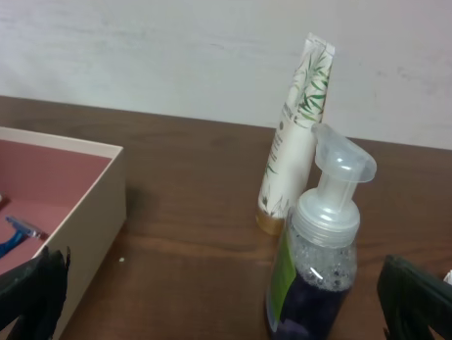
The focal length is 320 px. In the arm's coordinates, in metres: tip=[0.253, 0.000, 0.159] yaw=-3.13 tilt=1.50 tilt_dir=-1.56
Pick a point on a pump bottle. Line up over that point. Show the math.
Pump bottle: at (314, 270)
Spot straight below the gripper: below the picture
Offset right in the picture ≈ 0.061 m
Offset up in the picture ≈ 0.070 m
Picture right, in the arm's axes = (cos(yaw), sin(yaw)) = (cos(-3.13), sin(-3.13)) = (-1.000, -0.012)
Picture up, in the arm's axes = (-sin(yaw), cos(yaw)) = (0.012, -1.000)
Move = offset right * picture right + offset up * picture up = 0.061 * (-1.000, -0.012) + 0.070 * (0.012, -1.000) = (-0.060, -0.071) m
Goal = tip + move = (0.253, 0.000) + (-0.060, -0.071) = (0.193, -0.071) m
Length of the move = sqrt((-0.060)^2 + (-0.071)^2) = 0.093 m
Lined up to begin with (within 0.02 m)? 0.093 >= 0.02, so no
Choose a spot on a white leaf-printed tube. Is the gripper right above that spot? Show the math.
White leaf-printed tube: at (288, 168)
Spot straight below the gripper: below the picture
Offset right in the picture ≈ 0.070 m
Offset up in the picture ≈ 0.207 m
Picture right, in the arm's axes = (cos(yaw), sin(yaw)) = (cos(-3.13), sin(-3.13)) = (-1.000, -0.012)
Picture up, in the arm's axes = (-sin(yaw), cos(yaw)) = (0.012, -1.000)
Move = offset right * picture right + offset up * picture up = 0.070 * (-1.000, -0.012) + 0.207 * (0.012, -1.000) = (-0.068, -0.208) m
Goal = tip + move = (0.253, 0.000) + (-0.068, -0.208) = (0.185, -0.208) m
Length of the move = sqrt((-0.068)^2 + (-0.208)^2) = 0.219 m
Lined up (within 0.02 m)? 0.219 >= 0.02, so no
